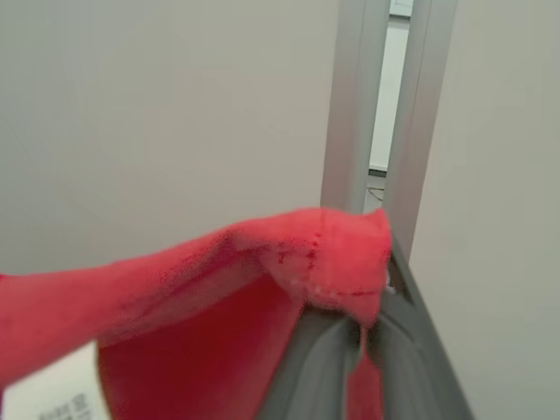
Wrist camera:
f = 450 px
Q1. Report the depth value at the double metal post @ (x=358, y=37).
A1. around 34.0 centimeters

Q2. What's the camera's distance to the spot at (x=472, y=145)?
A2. around 34.2 centimeters

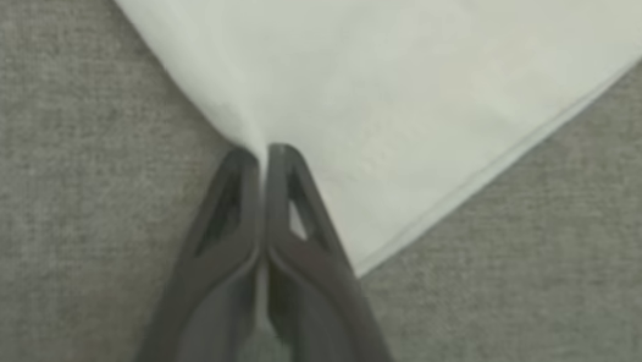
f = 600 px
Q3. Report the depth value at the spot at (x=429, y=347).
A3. around 10.8 centimeters

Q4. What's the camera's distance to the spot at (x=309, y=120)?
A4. around 10.7 centimeters

